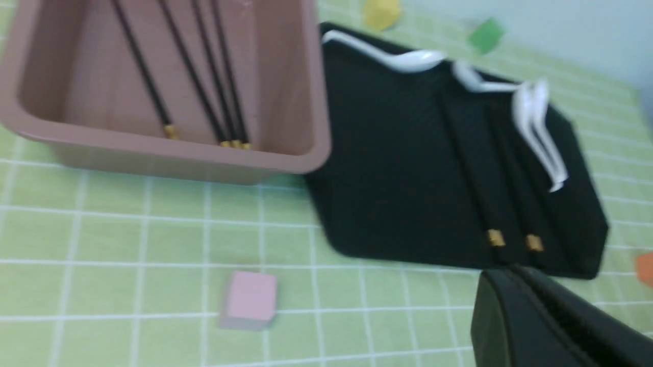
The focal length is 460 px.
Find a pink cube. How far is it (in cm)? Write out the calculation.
Location: (250, 298)
Endpoints: (245, 329), (252, 272)
Size in pixels = √((252 − 245)² + (329 − 272)²) = 57 px
Physical size ≈ 4.3 cm
Depth = focal length × physical size / size in pixels = 460 × 4.3 / 57 = 34.7 cm
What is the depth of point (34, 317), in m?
0.301
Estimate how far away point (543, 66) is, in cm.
83.0
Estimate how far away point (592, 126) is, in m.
0.806
